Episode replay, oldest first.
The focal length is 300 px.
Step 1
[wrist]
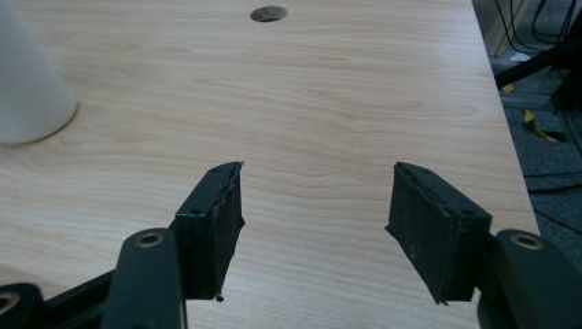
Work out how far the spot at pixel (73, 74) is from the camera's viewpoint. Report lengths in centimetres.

32.7

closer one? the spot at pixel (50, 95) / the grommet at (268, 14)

spot at pixel (50, 95)

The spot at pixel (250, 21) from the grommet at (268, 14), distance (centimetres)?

2.8

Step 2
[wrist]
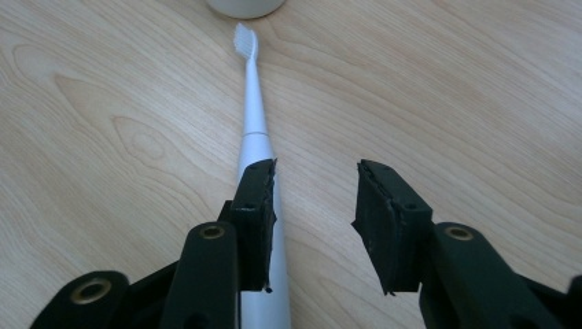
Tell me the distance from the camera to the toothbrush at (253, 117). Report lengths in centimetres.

18.8

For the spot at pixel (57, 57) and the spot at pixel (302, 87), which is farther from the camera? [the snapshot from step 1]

spot at pixel (57, 57)

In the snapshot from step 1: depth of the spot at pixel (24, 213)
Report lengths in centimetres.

20.9

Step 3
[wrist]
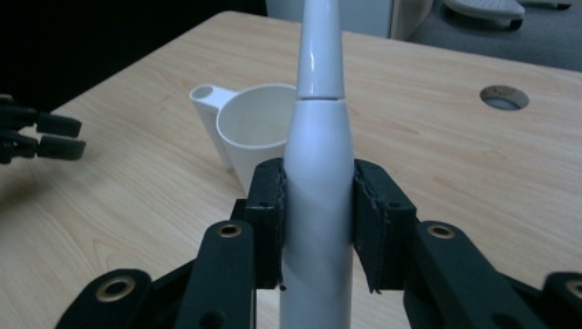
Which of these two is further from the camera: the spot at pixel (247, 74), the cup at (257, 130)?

spot at pixel (247, 74)

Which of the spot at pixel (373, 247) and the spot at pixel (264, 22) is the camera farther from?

spot at pixel (264, 22)

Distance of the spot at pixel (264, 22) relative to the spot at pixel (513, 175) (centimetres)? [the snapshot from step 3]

48.6

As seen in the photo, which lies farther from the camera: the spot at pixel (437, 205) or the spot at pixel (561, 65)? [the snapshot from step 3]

spot at pixel (561, 65)

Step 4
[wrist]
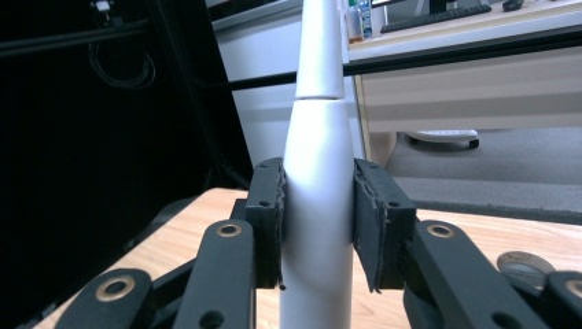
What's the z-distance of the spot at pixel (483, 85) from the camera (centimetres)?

107.8

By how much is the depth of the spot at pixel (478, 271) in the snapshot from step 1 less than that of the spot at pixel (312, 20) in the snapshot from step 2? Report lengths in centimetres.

15.4

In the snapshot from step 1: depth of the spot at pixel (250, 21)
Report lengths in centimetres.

38.1

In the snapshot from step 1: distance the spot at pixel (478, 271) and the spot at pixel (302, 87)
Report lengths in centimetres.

23.3

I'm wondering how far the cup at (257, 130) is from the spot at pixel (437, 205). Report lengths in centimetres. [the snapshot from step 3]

17.3

